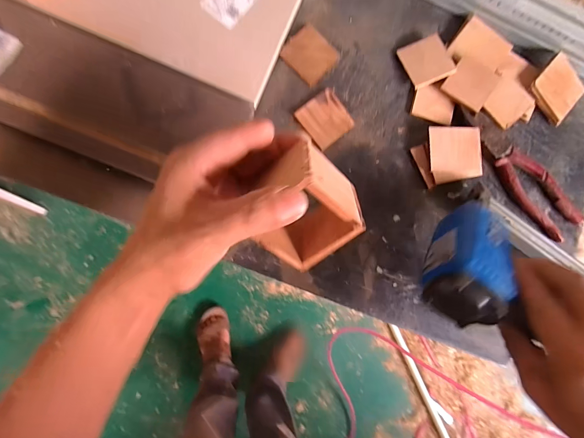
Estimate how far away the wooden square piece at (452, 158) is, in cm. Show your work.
Opposite edges: (450, 126), (450, 182)
Actual size ≈ 6.3 cm
Apparent size = 182 - 126 = 56 px
Focal length ≈ 310 px
Distance = focal length * actual size / apparent size = 310 * 6.3 / 56 = 34.9 cm
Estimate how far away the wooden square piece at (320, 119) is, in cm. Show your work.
Opposite edges: (310, 99), (340, 138)
Actual size ≈ 5.5 cm
Apparent size = sqrt((340 - 310)^2 + (138 - 99)^2) = 49 px
Distance = focal length * actual size / apparent size = 310 * 5.5 / 49 = 34.8 cm
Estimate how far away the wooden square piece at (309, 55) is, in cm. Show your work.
Opposite edges: (290, 35), (327, 73)
Actual size ≈ 5.9 cm
Apparent size = sqrt((327 - 290)^2 + (73 - 35)^2) = 53 px
Distance = focal length * actual size / apparent size = 310 * 5.9 / 53 = 34.5 cm
